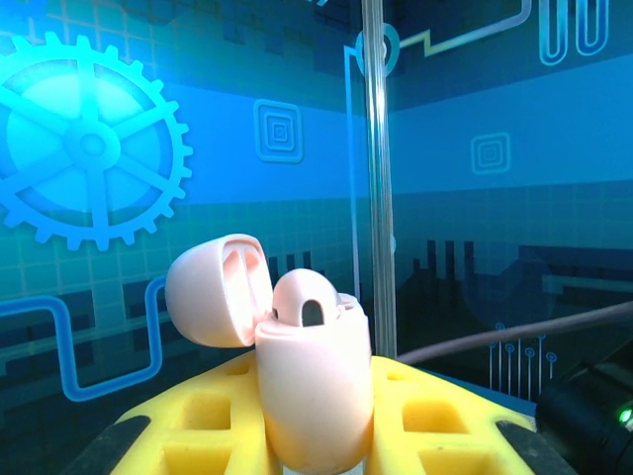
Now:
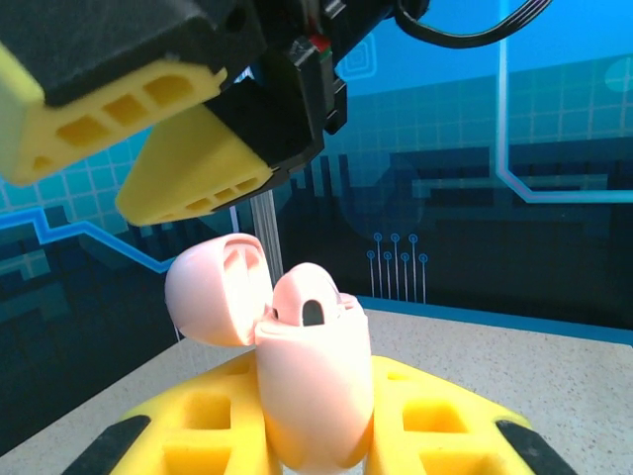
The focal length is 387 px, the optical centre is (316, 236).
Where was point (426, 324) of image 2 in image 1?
hidden
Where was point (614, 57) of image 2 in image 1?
out of view
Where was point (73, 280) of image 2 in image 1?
hidden
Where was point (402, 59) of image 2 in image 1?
[537, 158]
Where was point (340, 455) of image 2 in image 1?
moved
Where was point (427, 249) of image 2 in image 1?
[556, 348]
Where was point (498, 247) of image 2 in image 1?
out of view
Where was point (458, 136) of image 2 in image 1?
[598, 235]
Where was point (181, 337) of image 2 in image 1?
hidden
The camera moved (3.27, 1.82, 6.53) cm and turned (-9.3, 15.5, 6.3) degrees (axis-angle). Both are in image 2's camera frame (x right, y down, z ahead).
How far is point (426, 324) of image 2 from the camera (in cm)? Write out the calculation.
Match in image 1: hidden, so can't triangulate
Depth ≈ 67.7 cm
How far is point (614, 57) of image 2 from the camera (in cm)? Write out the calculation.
Match in image 1: out of view, so can't triangulate
Depth ≈ 52.1 cm
